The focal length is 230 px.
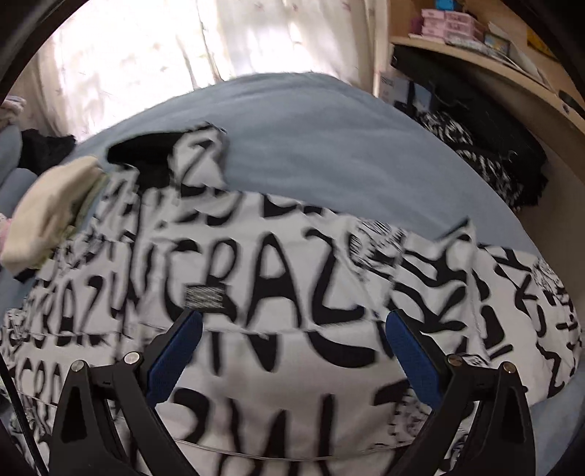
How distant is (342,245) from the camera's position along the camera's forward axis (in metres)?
0.228

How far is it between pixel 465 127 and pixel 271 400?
90.9 cm

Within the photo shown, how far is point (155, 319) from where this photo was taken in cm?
18.8

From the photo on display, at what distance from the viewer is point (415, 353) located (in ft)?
0.244

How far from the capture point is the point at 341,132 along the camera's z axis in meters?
0.391

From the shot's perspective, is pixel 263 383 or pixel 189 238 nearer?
pixel 263 383

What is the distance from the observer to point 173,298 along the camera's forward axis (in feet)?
0.663

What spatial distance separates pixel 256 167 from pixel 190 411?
1.060 feet

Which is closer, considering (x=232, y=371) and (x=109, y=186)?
(x=232, y=371)

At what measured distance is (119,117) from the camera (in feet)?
2.589

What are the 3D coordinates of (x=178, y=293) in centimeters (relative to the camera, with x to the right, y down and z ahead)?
(-11.4, 4.5, 20.5)

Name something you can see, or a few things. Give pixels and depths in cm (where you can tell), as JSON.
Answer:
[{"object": "wooden shelf", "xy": [494, 70]}, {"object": "bright curtain", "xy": [146, 55]}, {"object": "blue sheet", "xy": [329, 147], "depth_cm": 35.5}, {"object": "cream cloth", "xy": [48, 216]}]

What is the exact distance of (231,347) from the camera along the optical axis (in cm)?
16.6

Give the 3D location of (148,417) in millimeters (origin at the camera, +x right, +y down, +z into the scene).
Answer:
(-38, 45, 38)

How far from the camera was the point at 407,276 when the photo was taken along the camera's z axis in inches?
7.66

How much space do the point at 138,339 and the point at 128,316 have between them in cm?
3.5

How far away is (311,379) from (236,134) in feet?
1.433

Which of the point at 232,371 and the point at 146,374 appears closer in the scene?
the point at 146,374
